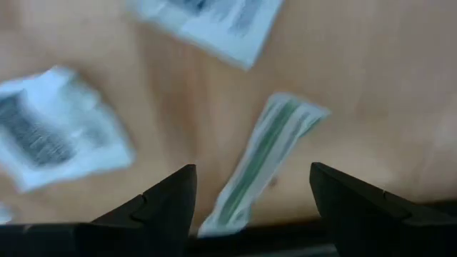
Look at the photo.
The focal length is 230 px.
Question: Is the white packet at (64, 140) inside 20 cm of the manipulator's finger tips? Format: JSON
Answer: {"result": true}

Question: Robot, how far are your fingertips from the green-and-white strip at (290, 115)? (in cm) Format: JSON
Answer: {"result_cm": 3.2}

